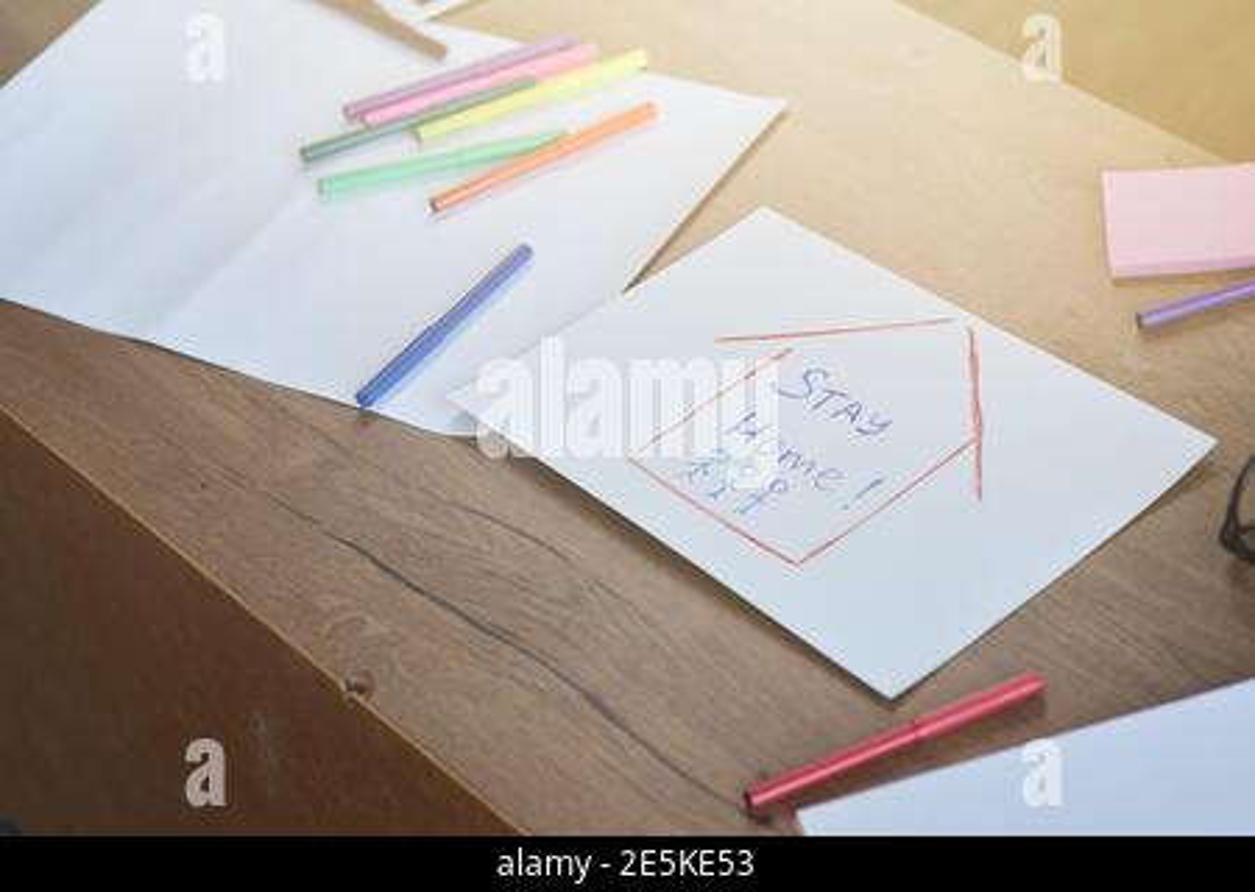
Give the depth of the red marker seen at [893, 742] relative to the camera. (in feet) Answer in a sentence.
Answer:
In camera coordinates, the red marker seen at [893, 742] has a depth of 3.4 feet.
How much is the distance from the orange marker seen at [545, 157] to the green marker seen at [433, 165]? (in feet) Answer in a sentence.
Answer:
The distance of the orange marker seen at [545, 157] from the green marker seen at [433, 165] is about 0.2 feet.
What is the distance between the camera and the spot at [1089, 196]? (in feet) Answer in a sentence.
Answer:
The spot at [1089, 196] sits 4.2 feet from the camera.
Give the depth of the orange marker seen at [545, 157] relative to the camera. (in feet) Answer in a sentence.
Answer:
The camera is separated from the orange marker seen at [545, 157] by 4.3 feet.
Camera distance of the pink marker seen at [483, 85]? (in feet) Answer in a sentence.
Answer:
The picture puts the pink marker seen at [483, 85] at a depth of 4.4 feet.
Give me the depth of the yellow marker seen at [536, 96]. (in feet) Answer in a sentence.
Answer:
The distance between the camera and the yellow marker seen at [536, 96] comes out to 4.4 feet.
